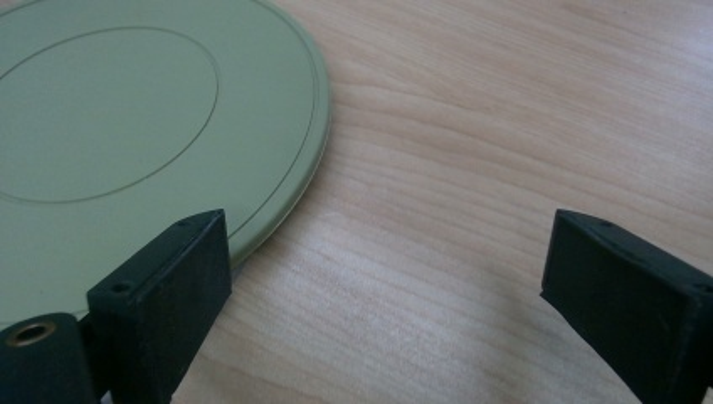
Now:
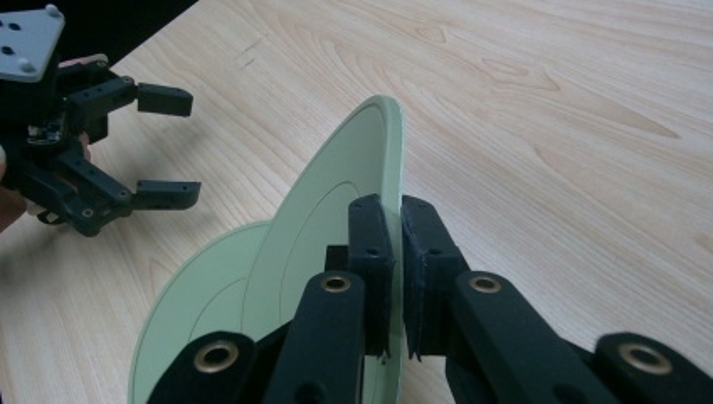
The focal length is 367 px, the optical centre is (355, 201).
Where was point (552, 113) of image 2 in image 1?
out of view
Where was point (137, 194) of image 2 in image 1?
moved
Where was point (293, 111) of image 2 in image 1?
out of view
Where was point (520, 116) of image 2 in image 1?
out of view
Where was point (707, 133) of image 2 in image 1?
out of view
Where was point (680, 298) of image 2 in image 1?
[563, 47]
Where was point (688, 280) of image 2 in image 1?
[565, 34]
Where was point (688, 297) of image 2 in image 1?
[569, 45]
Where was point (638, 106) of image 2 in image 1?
out of view
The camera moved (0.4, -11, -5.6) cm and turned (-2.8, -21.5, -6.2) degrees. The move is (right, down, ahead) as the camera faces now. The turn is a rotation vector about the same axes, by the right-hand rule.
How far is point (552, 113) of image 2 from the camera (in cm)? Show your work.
Match in image 1: out of view, so can't triangulate
Depth ≈ 23.8 cm
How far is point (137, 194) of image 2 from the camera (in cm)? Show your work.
Match in image 1: it moved, so can't triangulate
Depth ≈ 22.9 cm
